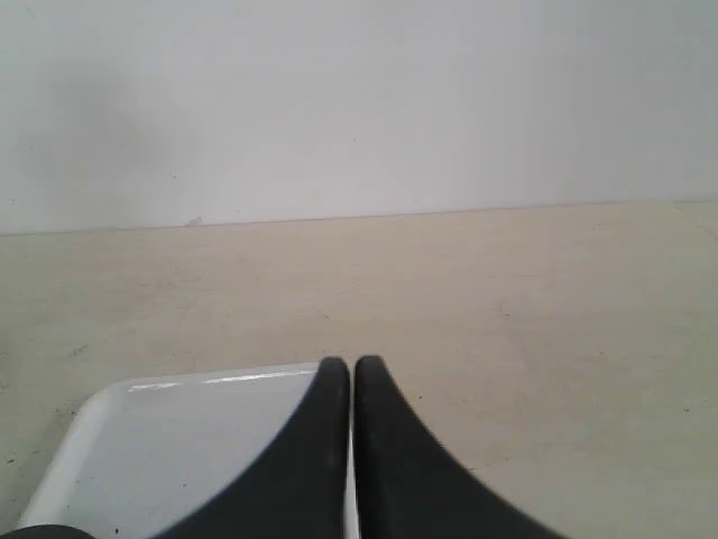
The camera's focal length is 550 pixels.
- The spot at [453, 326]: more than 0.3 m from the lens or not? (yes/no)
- Yes
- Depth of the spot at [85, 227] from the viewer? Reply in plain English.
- Seen from the camera, the spot at [85, 227] lies at a depth of 0.706 m.
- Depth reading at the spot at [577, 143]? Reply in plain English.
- The camera sees the spot at [577, 143] at a depth of 0.629 m.
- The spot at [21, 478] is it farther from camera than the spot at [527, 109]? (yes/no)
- No
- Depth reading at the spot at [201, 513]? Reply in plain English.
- Seen from the camera, the spot at [201, 513] lies at a depth of 0.064 m.
